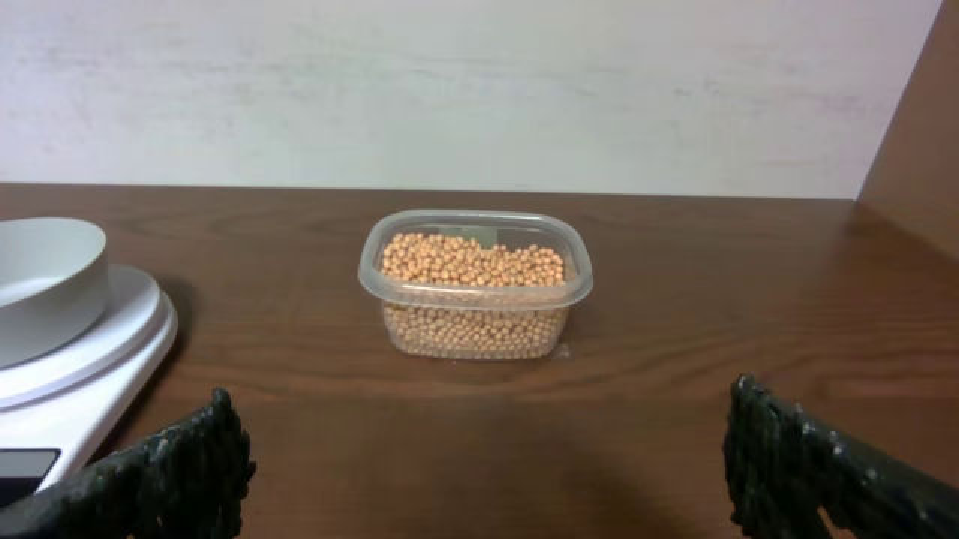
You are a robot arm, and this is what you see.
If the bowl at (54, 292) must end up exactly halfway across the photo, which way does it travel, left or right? right
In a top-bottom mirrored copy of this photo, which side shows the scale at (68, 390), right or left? left
